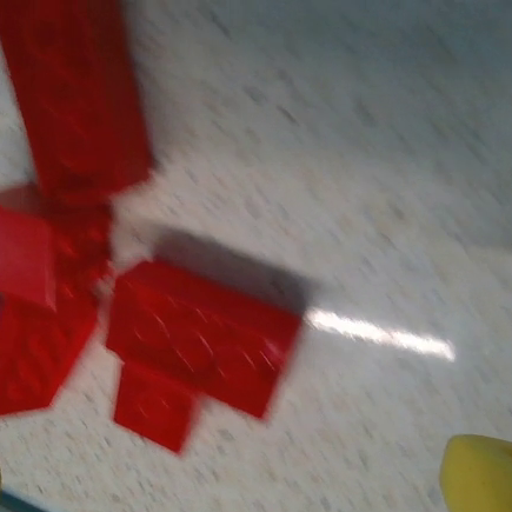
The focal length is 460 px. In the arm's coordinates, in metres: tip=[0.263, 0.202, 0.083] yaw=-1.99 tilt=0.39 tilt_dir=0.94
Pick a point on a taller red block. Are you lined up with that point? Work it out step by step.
Taller red block: pixel (224, 341)
Spot straight below the gripper: (283, 337)
Offset right in the image: about -0.019 m
Offset up in the image: about -0.004 m
Image right, in the arm's axes = (cos(yaw), sin(yaw)) = (cos(-1.99), sin(-1.99)) = (-0.407, -0.913)
Image up, in the arm's axes = (-sin(yaw), cos(yaw)) = (0.913, -0.407)
Move = offset right * image right + offset up * image up = -0.019 * (-0.407, -0.913) + (-0.004) * (0.913, -0.407) = (0.004, 0.019) m
Target = tip + move = (0.263, 0.202) + (0.004, 0.019) = (0.267, 0.221) m
Length of the move = sqrt(0.004^2 + 0.019^2) = 0.019 m
Lined up (within 0.02 m)? 0.019 < 0.02, so yes
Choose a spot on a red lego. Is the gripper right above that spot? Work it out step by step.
Red lego: pixel (64, 46)
Spot straight below the gripper: (283, 337)
Offset right in the image: about -0.066 m
Offset up in the image: about 0.082 m
Image right, in the arm's axes = (cos(yaw), sin(yaw)) = (cos(-1.99), sin(-1.99)) = (-0.407, -0.913)
Image up, in the arm's axes = (-sin(yaw), cos(yaw)) = (0.913, -0.407)
Move = offset right * image right + offset up * image up = -0.066 * (-0.407, -0.913) + 0.082 * (0.913, -0.407) = (0.102, 0.027) m
Target = tip + move = (0.263, 0.202) + (0.102, 0.027) = (0.365, 0.229) m
Length of the move = sqrt(0.102^2 + 0.027^2) = 0.106 m
Lined up (within 0.02 m)? 0.106 >= 0.02, so no
